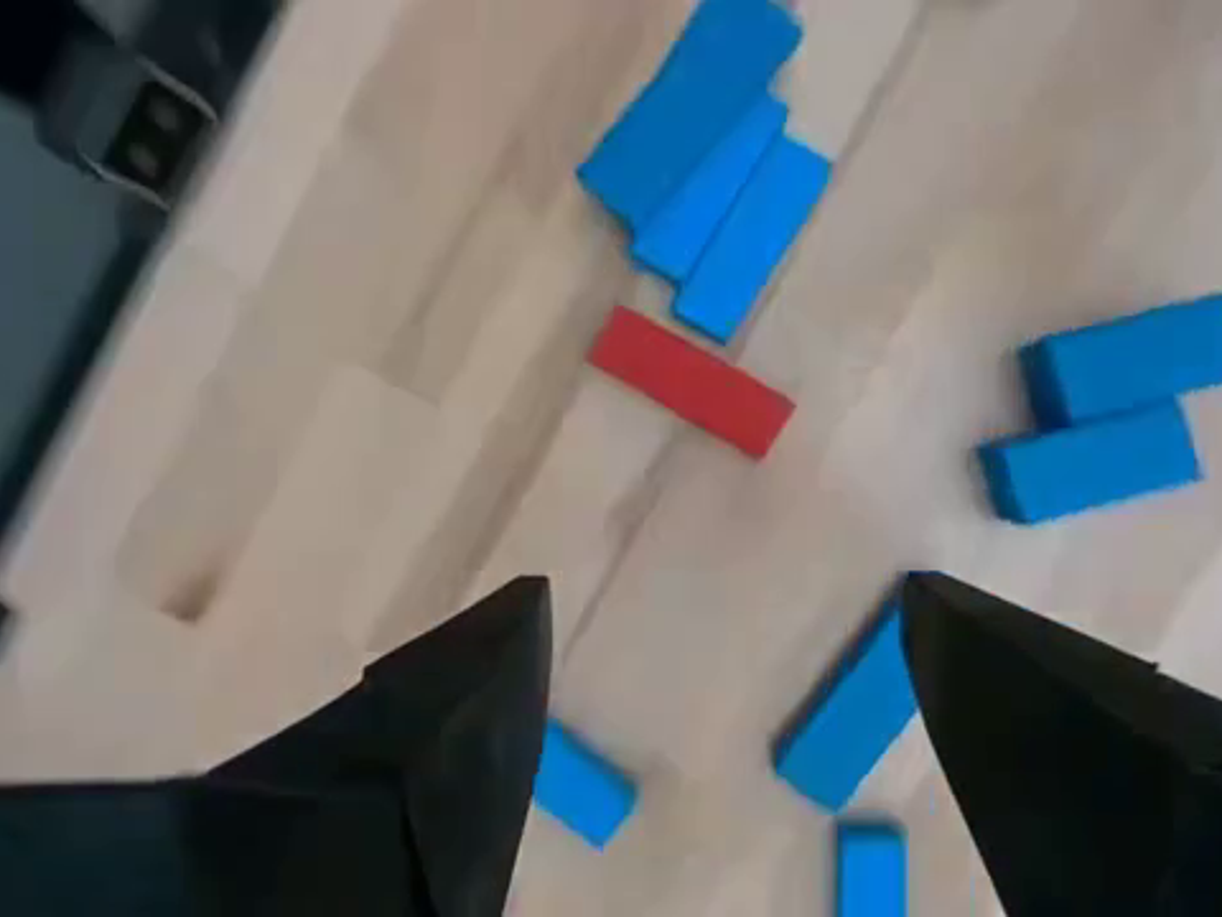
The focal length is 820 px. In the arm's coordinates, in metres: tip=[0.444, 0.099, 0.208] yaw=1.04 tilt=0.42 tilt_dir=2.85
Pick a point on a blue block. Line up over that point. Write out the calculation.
Blue block: at (1121, 457)
Where the gripper would land: (735, 535)
Offset right in the picture ≈ 0.133 m
Offset up in the picture ≈ 0.028 m
Picture right, in the arm's axes = (cos(yaw), sin(yaw)) = (cos(1.04), sin(1.04)) = (0.506, 0.862)
Picture up, in the arm's axes = (-sin(yaw), cos(yaw)) = (-0.862, 0.506)
Move = offset right × picture right + offset up × picture up = 0.133 × (0.506, 0.862) + 0.028 × (-0.862, 0.506) = (0.043, 0.129) m
Target = tip + move = (0.444, 0.099) + (0.043, 0.129) = (0.487, 0.228) m
Distance to move = √(0.043² + 0.129²) = 0.136 m
Lined up before moving (within 0.02 m)? 0.136 ≥ 0.02, so no
